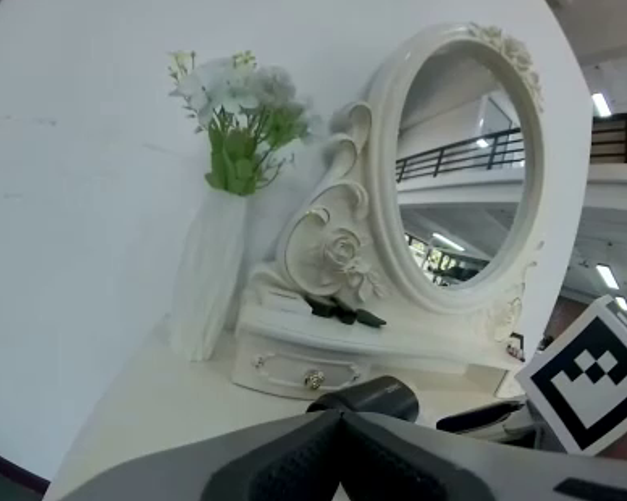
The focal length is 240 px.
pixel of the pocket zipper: no pocket zipper in this image
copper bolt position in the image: copper bolt not found
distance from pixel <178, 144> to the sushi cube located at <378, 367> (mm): no sushi cube in this image
